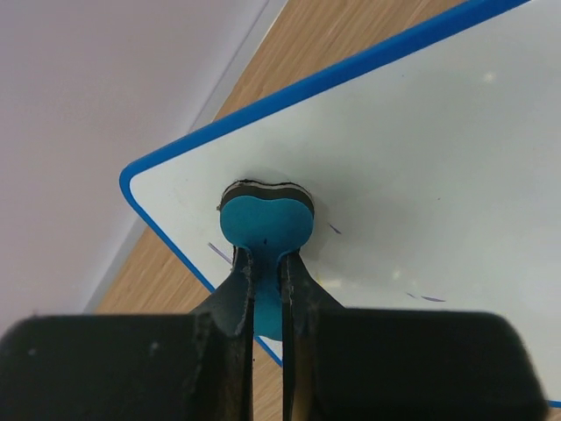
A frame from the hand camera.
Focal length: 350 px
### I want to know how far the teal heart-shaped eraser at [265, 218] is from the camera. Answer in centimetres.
13.1cm.

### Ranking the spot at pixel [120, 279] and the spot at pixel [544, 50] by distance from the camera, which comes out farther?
The spot at pixel [120, 279].

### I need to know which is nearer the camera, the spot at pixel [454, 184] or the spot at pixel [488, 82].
The spot at pixel [488, 82].

